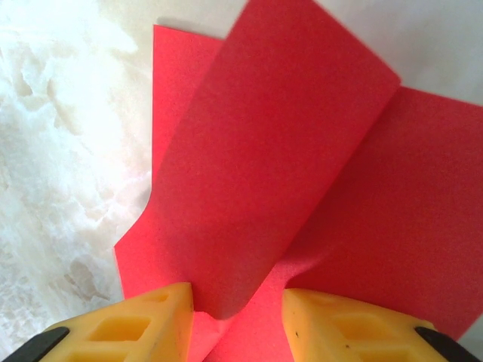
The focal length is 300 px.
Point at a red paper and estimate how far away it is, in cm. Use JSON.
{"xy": [290, 94], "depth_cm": 6.4}
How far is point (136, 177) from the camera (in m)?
0.106
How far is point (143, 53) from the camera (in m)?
0.083
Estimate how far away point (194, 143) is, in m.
0.083
